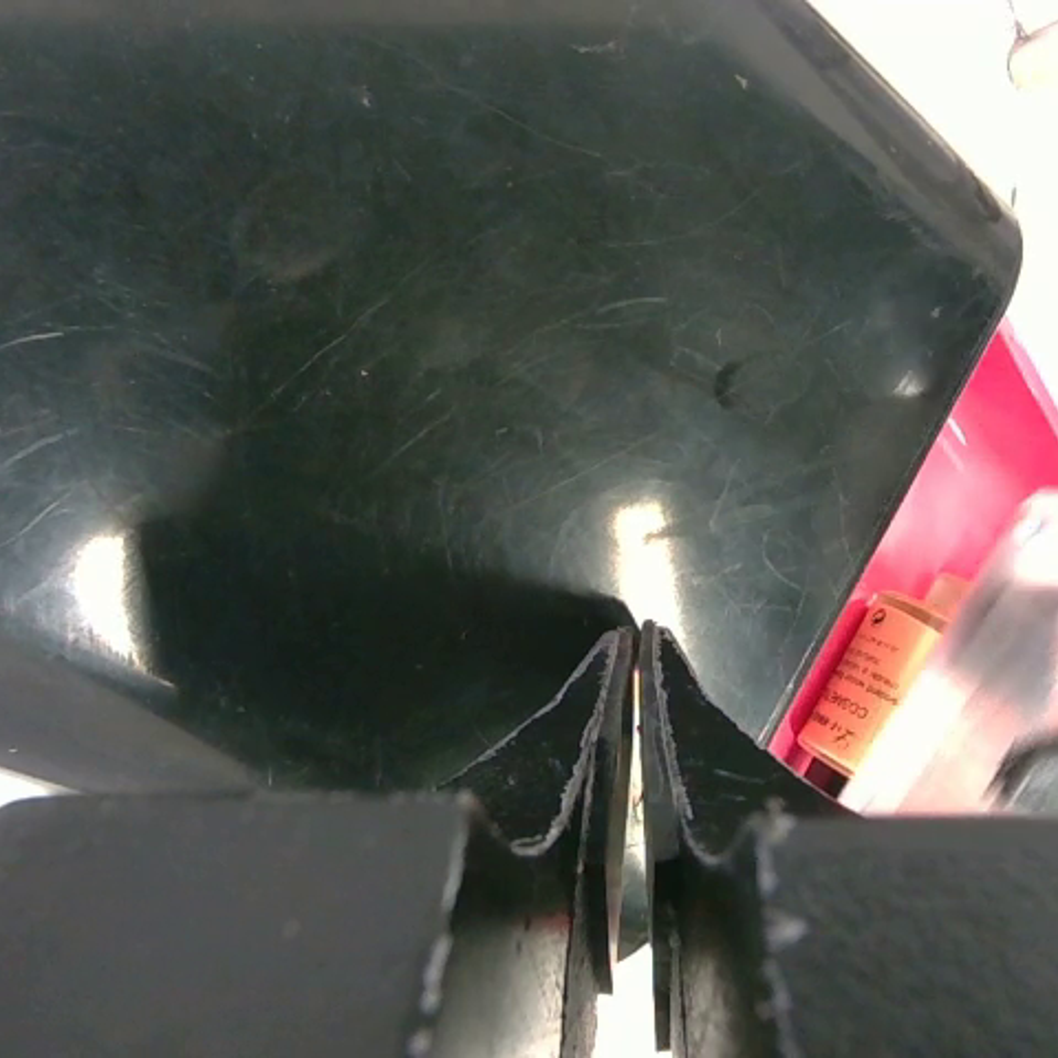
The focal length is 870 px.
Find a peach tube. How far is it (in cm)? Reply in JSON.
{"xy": [884, 679], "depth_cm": 24.5}
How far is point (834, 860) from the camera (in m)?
0.035
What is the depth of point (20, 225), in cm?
11.7
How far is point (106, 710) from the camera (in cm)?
12.9
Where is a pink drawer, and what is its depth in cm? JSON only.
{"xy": [957, 474], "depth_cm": 27.0}
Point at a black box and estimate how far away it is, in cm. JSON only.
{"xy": [406, 333], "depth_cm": 14.0}
